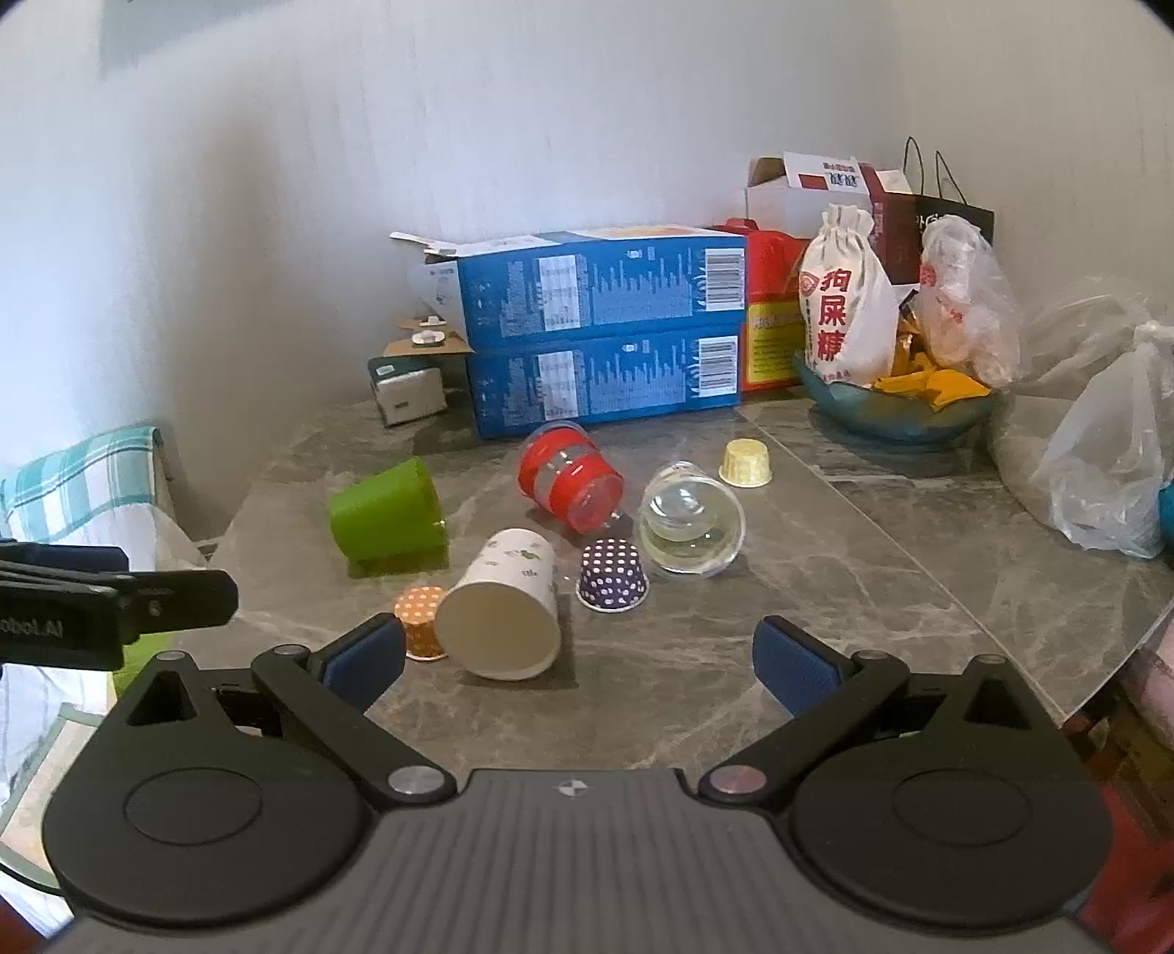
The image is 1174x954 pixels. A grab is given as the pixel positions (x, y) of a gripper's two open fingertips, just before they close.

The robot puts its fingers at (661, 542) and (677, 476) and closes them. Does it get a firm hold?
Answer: Yes

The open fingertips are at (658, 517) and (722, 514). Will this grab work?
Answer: No

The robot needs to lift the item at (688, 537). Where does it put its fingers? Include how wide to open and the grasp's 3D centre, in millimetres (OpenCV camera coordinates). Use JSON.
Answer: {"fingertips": [[627, 518], [751, 513]], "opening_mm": 87, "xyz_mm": [76, 19, 374]}

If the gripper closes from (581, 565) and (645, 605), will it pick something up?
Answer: Yes

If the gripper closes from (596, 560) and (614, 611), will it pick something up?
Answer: Yes

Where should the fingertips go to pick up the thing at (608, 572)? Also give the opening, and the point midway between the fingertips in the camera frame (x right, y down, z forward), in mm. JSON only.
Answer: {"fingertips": [[575, 566], [655, 602]], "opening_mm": 69, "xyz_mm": [23, 64, 367]}

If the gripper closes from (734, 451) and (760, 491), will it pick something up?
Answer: Yes

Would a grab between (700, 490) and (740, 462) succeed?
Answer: No

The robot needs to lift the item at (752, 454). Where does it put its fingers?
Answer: [[710, 467], [781, 473]]

